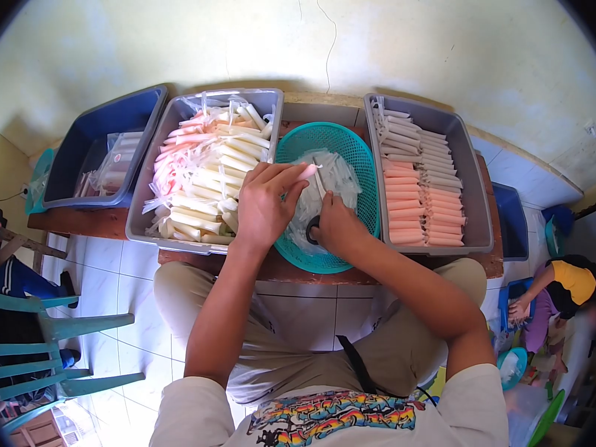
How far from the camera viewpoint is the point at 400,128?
48.8 cm

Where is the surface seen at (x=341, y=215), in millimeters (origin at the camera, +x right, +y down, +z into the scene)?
(75, -14, 391)

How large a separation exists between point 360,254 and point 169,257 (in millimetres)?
432

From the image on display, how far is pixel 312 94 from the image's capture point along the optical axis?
56.9 cm

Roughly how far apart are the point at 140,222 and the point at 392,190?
56.9 centimetres

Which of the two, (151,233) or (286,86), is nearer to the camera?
(151,233)

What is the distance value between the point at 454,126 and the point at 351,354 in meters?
0.681

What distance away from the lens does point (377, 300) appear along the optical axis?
724mm

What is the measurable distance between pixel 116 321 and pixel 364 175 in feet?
3.104

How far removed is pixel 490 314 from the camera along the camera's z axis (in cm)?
75.2

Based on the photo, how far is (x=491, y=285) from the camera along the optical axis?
2.625ft

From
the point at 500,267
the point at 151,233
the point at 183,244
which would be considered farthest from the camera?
the point at 500,267

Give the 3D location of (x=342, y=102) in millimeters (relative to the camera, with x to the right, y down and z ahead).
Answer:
(126, -338, 565)

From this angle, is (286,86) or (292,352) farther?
(286,86)

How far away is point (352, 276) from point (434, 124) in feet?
1.606

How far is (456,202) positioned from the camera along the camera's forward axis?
1.626ft

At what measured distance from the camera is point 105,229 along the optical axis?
521 mm

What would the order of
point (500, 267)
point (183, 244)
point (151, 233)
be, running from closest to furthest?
point (183, 244) < point (151, 233) < point (500, 267)

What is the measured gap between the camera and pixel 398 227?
0.431m

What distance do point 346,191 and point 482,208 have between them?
0.355 metres

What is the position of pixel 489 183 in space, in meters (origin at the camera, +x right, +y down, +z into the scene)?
(0.649, -0.144, 0.564)

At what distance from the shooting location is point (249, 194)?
307 mm
